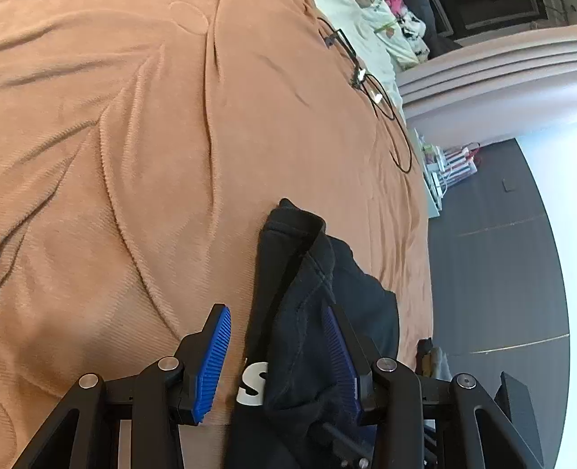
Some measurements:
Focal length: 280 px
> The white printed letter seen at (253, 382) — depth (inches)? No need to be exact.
6
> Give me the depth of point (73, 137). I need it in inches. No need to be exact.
5
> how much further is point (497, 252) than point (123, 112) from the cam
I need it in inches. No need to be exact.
44
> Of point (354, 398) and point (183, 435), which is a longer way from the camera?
point (183, 435)
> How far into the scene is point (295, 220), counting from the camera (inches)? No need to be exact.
9
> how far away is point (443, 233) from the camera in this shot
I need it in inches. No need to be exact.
60
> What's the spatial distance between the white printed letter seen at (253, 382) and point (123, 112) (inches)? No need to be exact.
8
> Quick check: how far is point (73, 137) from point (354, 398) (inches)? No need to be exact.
7
